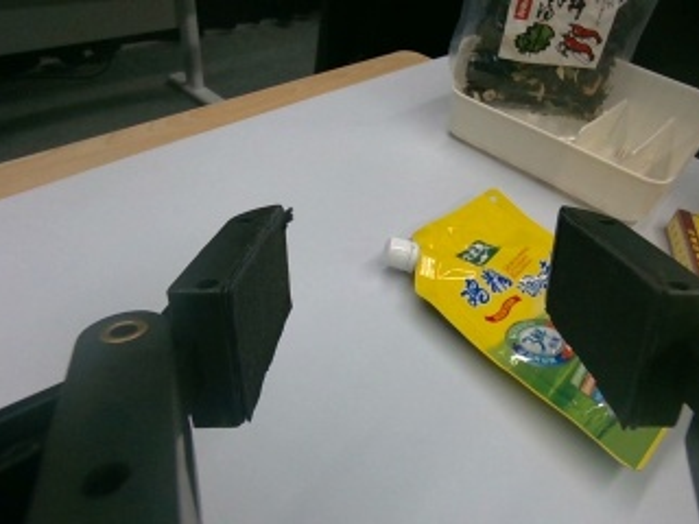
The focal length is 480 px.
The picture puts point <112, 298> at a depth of 12 in.
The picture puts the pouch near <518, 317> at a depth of 12 in.
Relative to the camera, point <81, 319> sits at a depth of 11 in.
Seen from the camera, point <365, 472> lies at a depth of 9 in.
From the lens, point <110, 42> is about 79 in away.
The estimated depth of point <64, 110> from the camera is 68 in.
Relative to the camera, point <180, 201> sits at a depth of 15 in.
